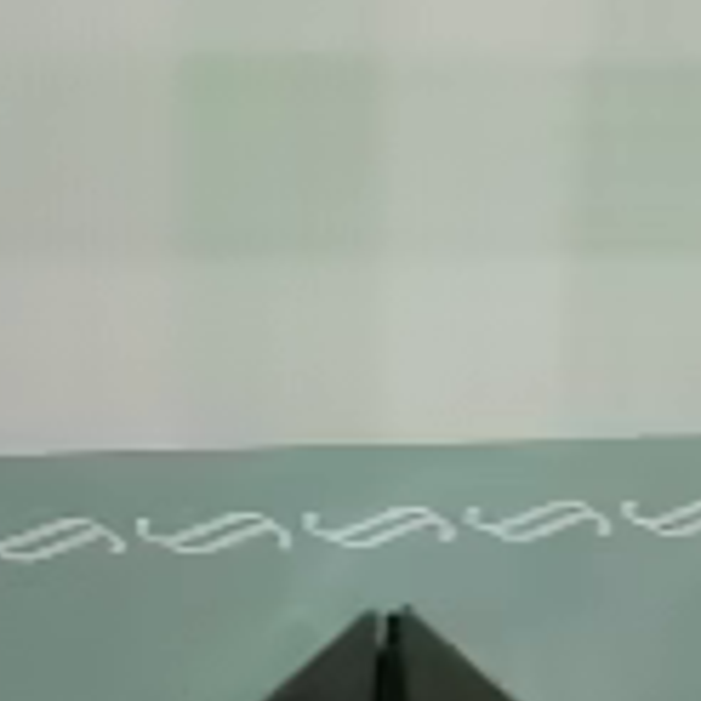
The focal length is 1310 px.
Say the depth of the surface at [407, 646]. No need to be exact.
18 cm

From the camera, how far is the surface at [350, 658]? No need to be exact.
17 cm

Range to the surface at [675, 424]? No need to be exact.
31 cm

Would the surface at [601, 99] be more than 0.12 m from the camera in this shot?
yes

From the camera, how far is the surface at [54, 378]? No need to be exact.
29 cm

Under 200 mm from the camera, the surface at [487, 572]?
no

